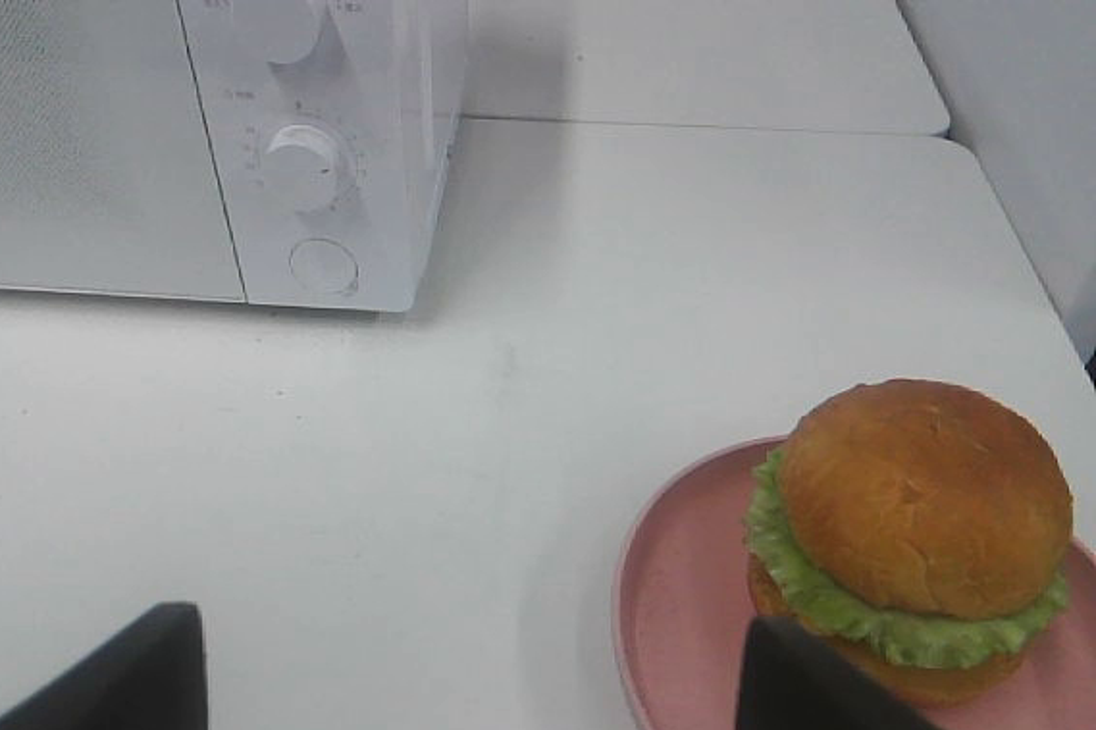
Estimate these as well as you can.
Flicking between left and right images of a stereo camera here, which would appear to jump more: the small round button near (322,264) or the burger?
the burger
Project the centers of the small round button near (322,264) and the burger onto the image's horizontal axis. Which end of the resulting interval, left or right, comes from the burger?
right
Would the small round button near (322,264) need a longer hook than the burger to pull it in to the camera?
yes
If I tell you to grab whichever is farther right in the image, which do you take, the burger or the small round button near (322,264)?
the burger
